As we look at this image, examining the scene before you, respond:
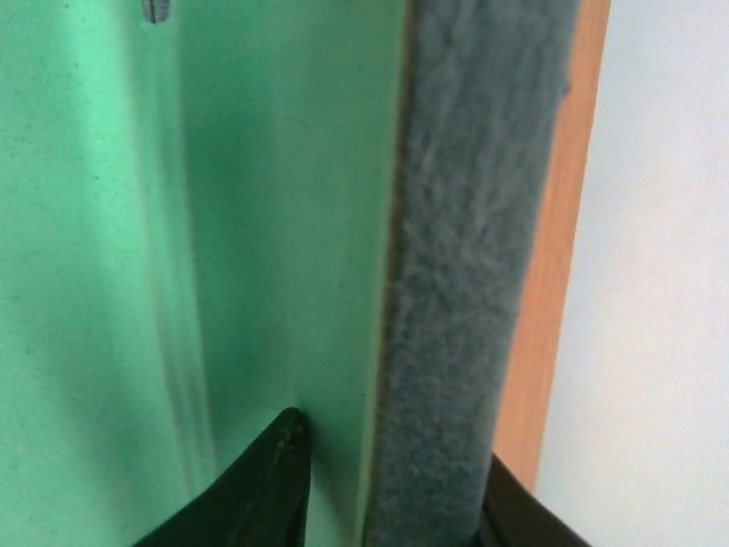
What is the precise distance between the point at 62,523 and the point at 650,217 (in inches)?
13.97

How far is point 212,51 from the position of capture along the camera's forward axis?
9.2 centimetres

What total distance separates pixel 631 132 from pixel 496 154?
0.311m

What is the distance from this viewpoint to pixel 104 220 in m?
0.084

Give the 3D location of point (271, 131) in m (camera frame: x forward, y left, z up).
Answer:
(0.095, 0.020, 0.030)

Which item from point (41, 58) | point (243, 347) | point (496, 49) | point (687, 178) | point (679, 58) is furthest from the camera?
point (687, 178)

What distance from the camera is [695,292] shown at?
1.019 feet

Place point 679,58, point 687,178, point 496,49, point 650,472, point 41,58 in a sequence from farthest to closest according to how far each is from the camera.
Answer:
point 650,472 > point 687,178 > point 679,58 > point 41,58 > point 496,49

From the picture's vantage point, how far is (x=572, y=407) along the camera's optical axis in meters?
0.431

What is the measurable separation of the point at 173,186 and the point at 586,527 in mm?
573

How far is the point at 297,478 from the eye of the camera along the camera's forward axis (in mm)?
76

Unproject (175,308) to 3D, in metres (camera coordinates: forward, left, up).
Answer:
(0.099, 0.042, -0.008)

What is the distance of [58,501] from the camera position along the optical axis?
0.320 feet

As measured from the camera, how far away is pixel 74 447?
3.77 inches

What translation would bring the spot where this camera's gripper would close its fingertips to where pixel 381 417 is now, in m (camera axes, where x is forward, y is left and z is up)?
(-0.041, -0.001, 0.015)

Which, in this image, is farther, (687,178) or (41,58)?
(687,178)

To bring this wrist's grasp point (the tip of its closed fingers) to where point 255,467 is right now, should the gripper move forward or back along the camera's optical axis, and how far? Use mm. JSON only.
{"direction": "back", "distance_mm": 30}

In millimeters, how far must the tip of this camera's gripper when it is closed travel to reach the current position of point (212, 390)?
41

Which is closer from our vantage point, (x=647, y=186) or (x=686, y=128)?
(x=686, y=128)

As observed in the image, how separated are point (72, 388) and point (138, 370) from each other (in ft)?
0.041

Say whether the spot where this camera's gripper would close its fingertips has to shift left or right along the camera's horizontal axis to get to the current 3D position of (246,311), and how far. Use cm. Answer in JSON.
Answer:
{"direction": "left", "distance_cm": 2.9}

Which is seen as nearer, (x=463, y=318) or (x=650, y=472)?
(x=463, y=318)

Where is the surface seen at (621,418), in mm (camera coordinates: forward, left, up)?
(397, -232, -133)

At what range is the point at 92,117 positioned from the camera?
0.081m

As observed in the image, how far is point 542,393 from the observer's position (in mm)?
368

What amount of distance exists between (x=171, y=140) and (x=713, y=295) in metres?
0.353

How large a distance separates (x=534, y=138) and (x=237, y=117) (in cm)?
7.1
